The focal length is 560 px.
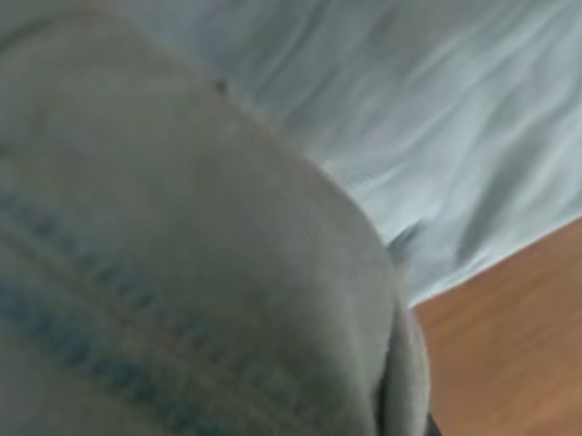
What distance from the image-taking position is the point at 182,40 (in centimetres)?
20.5

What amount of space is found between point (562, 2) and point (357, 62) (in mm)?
75

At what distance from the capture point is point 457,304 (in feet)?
0.739

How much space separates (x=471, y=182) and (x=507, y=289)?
0.161ft

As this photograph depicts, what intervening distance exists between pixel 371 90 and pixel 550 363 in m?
0.141

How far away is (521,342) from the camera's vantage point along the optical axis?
228 mm

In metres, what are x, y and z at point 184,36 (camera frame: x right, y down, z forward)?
(-0.037, -0.064, 0.205)

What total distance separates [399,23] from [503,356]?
14.5 cm

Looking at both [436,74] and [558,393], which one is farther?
[558,393]

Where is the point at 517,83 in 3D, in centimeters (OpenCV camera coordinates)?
(8.3, -5.0, 19.4)

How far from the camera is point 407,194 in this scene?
0.213 metres

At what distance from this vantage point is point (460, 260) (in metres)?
0.219

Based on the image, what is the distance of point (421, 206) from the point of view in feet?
0.701

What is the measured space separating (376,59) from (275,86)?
38 mm

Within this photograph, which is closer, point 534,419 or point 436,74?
point 436,74

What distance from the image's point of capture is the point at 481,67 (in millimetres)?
195

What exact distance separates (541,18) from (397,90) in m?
0.057

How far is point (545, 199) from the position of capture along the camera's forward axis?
0.679 ft

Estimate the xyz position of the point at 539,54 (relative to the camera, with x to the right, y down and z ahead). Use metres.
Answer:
(0.090, -0.059, 0.190)

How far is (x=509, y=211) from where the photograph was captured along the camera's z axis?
0.210m
